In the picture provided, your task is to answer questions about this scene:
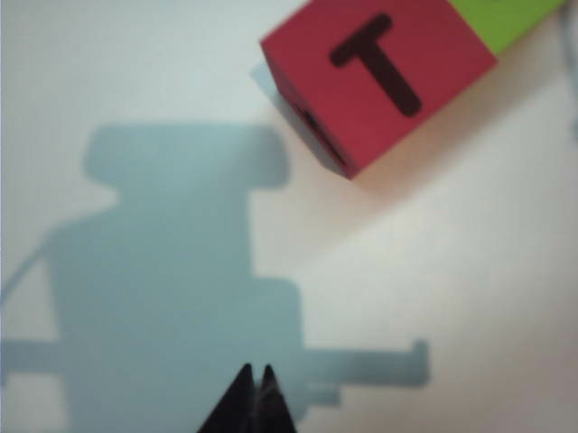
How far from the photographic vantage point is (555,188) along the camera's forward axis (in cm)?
16.6

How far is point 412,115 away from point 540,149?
3.15 inches

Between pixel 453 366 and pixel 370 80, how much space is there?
12.2 centimetres

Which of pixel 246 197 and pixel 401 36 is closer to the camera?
pixel 401 36

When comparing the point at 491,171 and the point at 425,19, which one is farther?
the point at 491,171

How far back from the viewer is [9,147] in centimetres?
18.0

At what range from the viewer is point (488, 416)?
170mm

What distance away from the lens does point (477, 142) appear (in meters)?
0.17

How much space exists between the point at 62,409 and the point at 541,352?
0.21 metres

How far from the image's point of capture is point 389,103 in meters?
0.12

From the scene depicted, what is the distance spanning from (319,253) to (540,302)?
0.301ft

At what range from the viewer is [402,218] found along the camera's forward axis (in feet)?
0.56

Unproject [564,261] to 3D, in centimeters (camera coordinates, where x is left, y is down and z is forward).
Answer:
(-10.8, 1.8, 16.6)

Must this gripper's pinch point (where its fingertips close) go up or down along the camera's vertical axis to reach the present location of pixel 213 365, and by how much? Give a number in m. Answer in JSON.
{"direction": "down", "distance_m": 0.026}

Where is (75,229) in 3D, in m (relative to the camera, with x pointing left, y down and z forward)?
(0.096, 0.005, 0.179)

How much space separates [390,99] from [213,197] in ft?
0.29

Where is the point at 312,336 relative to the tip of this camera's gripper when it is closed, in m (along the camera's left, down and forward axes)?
(-0.016, 0.013, 0.079)

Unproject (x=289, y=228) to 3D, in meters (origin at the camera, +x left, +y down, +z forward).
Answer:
(0.003, 0.005, 0.173)

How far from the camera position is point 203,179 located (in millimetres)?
175

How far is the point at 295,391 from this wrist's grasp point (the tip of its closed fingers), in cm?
8.8

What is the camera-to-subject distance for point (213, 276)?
0.17 meters

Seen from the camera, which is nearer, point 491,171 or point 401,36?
point 401,36

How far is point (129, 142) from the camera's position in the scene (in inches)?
6.93

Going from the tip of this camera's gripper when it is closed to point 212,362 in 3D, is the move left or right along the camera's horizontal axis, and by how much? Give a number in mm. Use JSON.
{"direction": "left", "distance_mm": 27}

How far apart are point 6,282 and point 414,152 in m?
0.18
